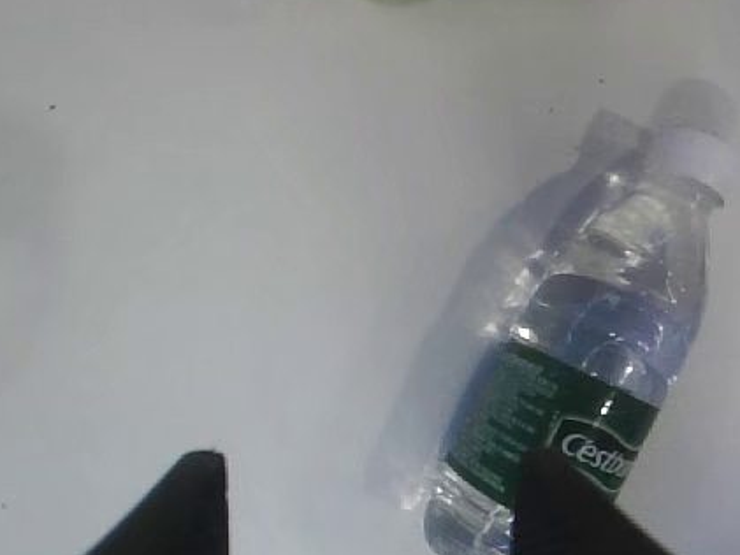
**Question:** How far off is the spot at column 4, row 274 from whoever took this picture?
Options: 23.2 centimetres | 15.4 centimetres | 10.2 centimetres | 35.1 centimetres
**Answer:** 35.1 centimetres

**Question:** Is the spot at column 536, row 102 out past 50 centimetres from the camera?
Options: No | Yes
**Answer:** No

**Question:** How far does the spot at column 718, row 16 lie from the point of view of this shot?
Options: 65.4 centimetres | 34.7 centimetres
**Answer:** 34.7 centimetres

